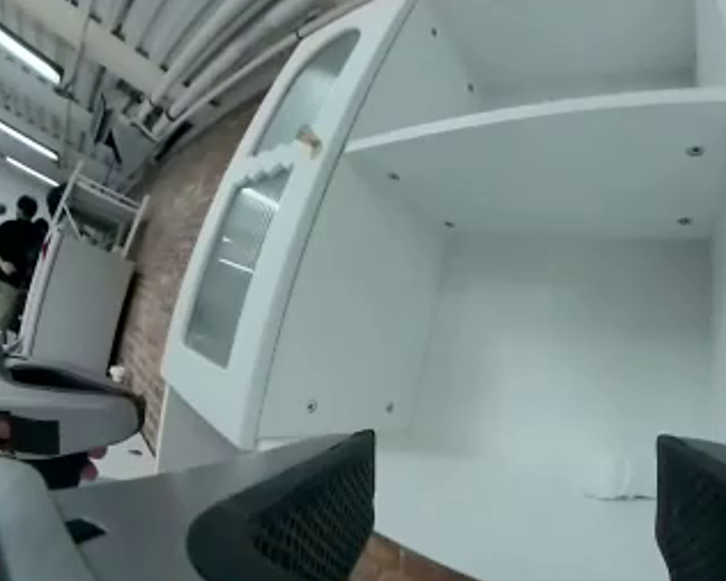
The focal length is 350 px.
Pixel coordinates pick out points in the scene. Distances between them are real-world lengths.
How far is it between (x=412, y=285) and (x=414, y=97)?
0.268 m

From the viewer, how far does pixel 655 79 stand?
0.348 metres

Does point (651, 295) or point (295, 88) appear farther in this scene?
point (295, 88)

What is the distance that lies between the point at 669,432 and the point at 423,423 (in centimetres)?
32.7

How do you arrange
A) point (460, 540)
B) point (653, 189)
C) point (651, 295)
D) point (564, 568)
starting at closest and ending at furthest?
point (564, 568)
point (460, 540)
point (653, 189)
point (651, 295)

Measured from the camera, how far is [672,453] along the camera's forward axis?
0.196 ft

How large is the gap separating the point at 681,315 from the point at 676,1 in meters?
0.429

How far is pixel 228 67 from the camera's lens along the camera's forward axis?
5.714 ft

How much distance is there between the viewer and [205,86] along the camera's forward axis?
194.8 centimetres

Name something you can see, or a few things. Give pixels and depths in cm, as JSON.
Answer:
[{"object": "pack", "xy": [626, 481], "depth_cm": 26.0}]

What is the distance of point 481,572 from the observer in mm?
161

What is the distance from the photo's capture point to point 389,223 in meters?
0.451

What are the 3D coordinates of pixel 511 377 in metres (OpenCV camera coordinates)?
(0.182, 0.116, 0.413)

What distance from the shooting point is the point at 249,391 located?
34.1 centimetres

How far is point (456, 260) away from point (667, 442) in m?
0.473

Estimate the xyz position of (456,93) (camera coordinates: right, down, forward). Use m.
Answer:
(0.135, -0.334, 0.526)

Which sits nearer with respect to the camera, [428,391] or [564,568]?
[564,568]

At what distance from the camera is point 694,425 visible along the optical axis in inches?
9.39
